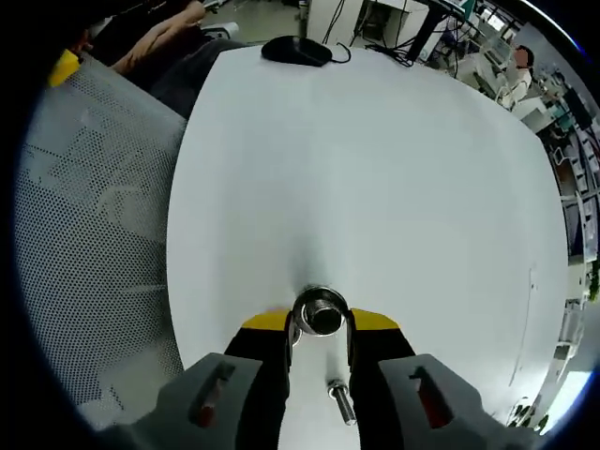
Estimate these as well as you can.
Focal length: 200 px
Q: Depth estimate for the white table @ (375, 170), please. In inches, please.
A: Estimated at 7.6 inches.
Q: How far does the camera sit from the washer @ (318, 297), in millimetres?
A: It's 124 millimetres away.
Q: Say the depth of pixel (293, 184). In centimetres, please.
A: It's roughly 18.1 centimetres from the lens.
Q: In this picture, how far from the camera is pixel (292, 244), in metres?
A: I'd say 0.169 metres.
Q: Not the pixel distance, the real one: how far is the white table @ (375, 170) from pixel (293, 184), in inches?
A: Looks like 3.4 inches.
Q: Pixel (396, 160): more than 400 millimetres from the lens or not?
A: no
